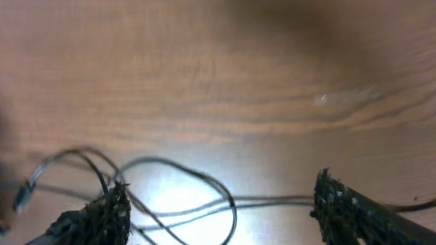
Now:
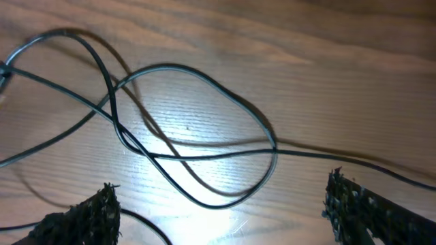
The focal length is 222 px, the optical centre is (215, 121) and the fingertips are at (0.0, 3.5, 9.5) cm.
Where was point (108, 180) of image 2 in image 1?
out of view
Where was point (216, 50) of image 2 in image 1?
[174, 143]
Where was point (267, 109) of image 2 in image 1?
[220, 176]
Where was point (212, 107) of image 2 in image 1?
[180, 184]
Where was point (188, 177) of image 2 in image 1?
[174, 242]
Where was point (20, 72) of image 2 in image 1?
[40, 186]
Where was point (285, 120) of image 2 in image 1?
[234, 182]
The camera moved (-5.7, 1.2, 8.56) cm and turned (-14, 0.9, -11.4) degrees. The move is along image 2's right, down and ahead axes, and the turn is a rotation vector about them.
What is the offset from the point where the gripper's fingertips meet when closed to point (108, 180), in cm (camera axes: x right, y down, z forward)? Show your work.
Same point in image 1: out of view, so can't triangulate
Estimated depth ≈ 24.7 cm
Right of the camera ≈ -12.1 cm
Down from the camera ≈ 6.6 cm
Offset = (right, down, depth) - fingertips = (-12.1, 6.6, 24.7) - (0.0, 3.5, 9.5) = (-12.1, 3.1, 15.2) cm
Between the fingers? no
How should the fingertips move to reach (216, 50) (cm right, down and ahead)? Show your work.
Same point in image 1: (174, 143)
Lens distortion: small
With the camera's turn undone = (174, 143) rotated by (14, -0.9, 11.4) degrees = (172, 80)
Parallax in x = 172 - 216 = -44 px
Pixels from centre = 172 - 215 = -43 px
Depth = (focal length · move right - pixels from centre · move ahead) / parallax = (222 · (-5.7) - (-43) · 8.56) / (-44) = (-1265.4 - (-368.08)) / (-44) = -897.32 / (-44) = 20.4 cm
Right of the camera = (x - centre x) · depth / focal length = (216 - 215) · 20.4 / 222 = 0.1 cm
Down from the camera = (y - centre y) · depth / focal length = (50 - 121) · 20.4 / 222 = -6.5 cm
Offset = (right, down, depth) - fingertips = (0.1, -6.5, 20.4) - (0.0, 3.5, 9.5) = (0.1, -10.0, 10.9) cm
Between the fingers? no
